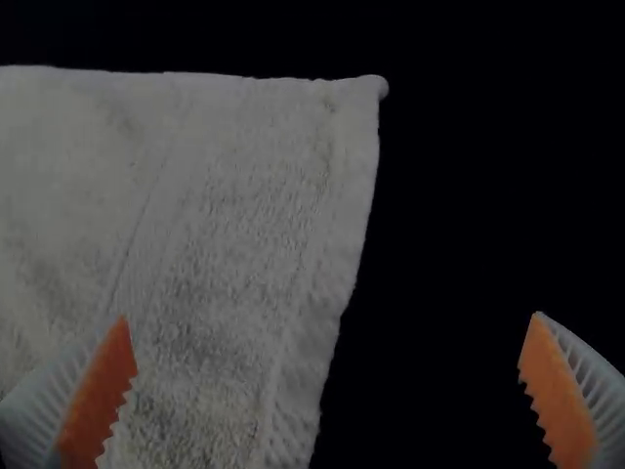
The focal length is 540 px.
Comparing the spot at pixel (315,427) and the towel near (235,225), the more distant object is the towel near (235,225).
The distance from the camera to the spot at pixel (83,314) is 18.2 cm.
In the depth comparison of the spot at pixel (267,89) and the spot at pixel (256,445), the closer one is the spot at pixel (256,445).
